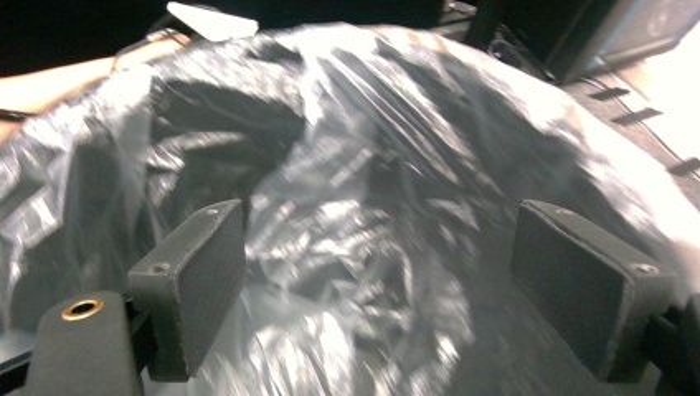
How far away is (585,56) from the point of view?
1312 millimetres

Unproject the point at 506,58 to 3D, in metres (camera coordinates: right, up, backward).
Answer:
(0.667, 0.592, -1.518)

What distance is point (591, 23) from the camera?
47.05 inches

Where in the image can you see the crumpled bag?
(372, 215)

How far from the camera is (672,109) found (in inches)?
56.85

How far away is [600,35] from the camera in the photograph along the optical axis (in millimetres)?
1237

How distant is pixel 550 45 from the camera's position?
1.317 metres

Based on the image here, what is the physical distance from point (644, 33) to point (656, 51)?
21.9 centimetres

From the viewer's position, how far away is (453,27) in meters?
1.541

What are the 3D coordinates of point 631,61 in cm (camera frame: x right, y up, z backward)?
(118.8, 57.2, -149.8)

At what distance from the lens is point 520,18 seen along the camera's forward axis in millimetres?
1361

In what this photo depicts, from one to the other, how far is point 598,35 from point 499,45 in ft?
1.213

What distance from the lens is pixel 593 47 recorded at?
1281mm
